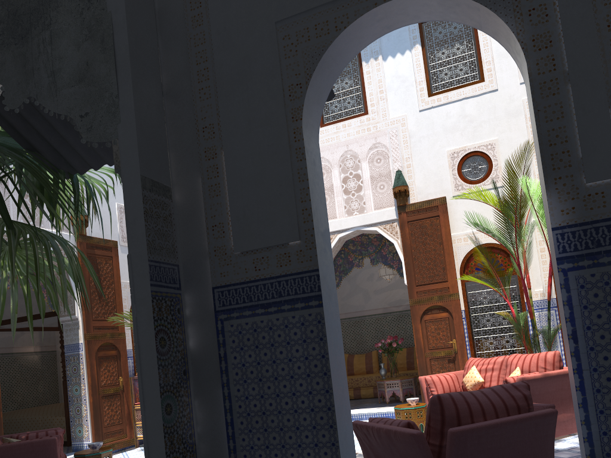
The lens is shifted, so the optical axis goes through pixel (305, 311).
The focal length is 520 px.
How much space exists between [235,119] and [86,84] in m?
0.51

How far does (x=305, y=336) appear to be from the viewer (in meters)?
1.76

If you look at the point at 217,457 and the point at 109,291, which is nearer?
the point at 217,457

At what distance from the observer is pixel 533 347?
17.1ft

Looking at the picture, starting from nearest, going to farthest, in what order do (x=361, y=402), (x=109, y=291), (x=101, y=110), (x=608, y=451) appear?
(x=608, y=451) < (x=101, y=110) < (x=109, y=291) < (x=361, y=402)

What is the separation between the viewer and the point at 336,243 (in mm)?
6648

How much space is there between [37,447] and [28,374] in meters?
5.63

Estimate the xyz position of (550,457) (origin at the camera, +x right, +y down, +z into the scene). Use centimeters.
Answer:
(110, 65, 234)

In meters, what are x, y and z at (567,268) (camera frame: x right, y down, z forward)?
(0.74, -0.12, 1.47)

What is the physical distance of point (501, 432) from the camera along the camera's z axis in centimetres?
220

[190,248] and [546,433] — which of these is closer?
[190,248]

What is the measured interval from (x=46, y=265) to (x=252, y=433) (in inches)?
115

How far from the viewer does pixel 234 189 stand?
1875 millimetres

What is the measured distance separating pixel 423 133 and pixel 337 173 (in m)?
1.14

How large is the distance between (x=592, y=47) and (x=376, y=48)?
5.64m

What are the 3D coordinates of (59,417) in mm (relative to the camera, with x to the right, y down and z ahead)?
(-3058, 1323, 6509)

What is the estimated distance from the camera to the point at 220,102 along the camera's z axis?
1.91 metres

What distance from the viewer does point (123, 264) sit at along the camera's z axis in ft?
21.8

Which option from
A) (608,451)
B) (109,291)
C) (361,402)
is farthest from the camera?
(361,402)

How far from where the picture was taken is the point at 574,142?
4.83 ft

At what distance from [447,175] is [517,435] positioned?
14.8ft

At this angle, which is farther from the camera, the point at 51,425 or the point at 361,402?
the point at 361,402

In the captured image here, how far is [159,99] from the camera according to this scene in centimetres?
199
